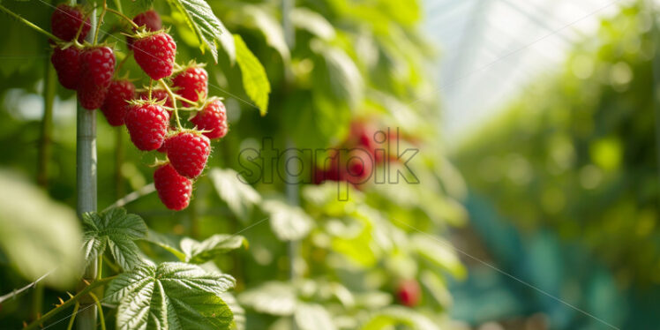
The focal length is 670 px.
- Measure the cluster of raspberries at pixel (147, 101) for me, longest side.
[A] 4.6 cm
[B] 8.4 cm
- B
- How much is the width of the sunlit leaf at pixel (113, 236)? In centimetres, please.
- 2.3 cm
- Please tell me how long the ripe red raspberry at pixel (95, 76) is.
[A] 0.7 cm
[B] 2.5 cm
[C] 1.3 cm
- B
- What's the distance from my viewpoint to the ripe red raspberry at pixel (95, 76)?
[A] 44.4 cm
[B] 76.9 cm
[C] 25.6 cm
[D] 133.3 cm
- C
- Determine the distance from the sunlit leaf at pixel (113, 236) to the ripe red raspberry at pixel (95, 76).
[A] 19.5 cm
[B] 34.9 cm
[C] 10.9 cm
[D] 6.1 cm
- D
